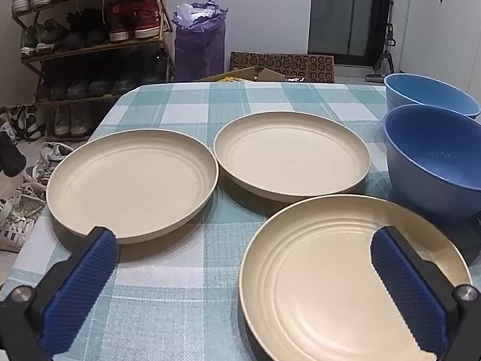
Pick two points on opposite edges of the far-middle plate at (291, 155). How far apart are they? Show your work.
Physical size ≈ 19.3 cm
Edges: (216, 157), (369, 157)
Apparent size = 369 − 216 = 153 px
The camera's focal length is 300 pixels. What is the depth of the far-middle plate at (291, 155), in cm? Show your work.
Depth = focal length × physical size / apparent size = 300 × 19.3 / 153 = 37.8 cm
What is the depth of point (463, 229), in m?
0.27
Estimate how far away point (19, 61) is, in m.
1.29
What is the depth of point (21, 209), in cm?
74.8
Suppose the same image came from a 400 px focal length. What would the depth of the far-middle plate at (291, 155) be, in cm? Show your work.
Depth = focal length × physical size / apparent size = 400 × 19.3 / 153 = 50.5 cm
